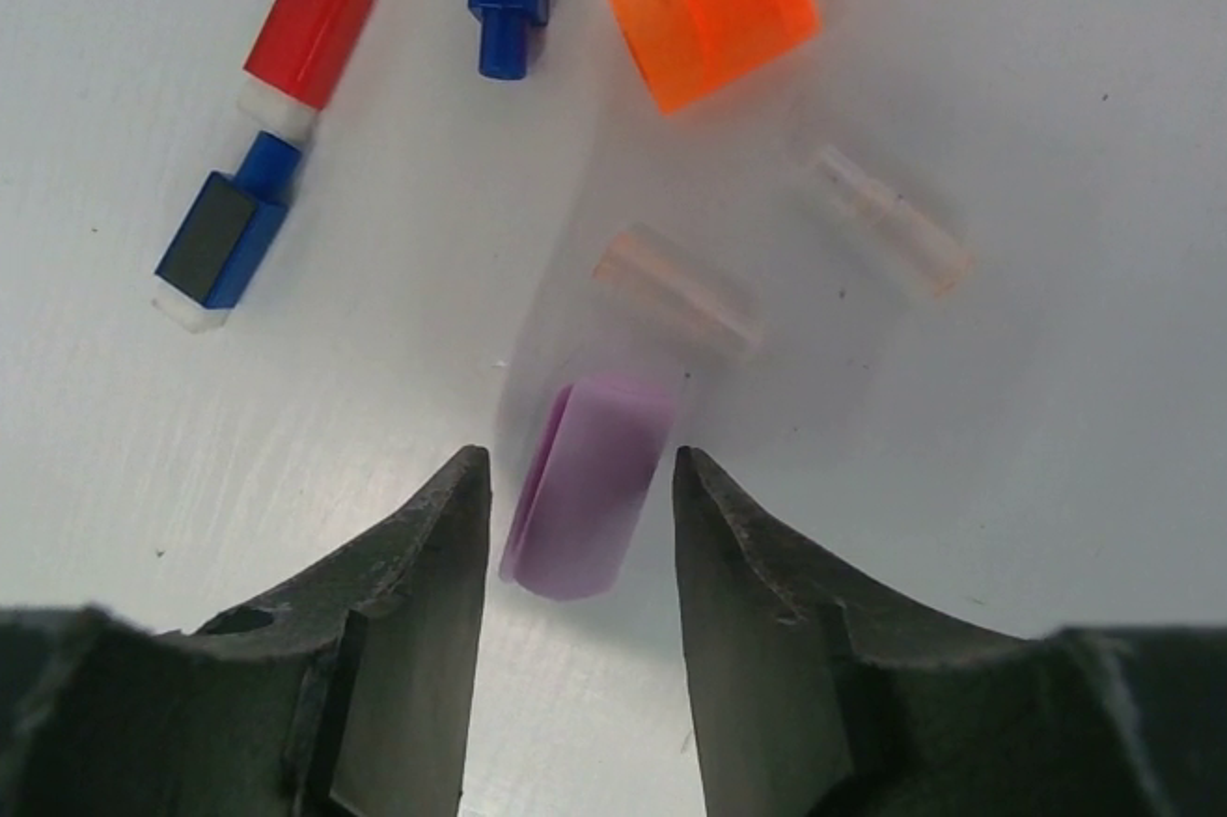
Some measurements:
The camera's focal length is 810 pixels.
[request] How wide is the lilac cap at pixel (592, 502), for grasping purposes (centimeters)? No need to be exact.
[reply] I'd put it at 2 centimetres.
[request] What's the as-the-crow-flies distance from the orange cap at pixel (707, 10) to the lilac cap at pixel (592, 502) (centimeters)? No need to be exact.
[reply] roughly 9 centimetres
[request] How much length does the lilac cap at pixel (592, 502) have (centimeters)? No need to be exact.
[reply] It's 4 centimetres long.
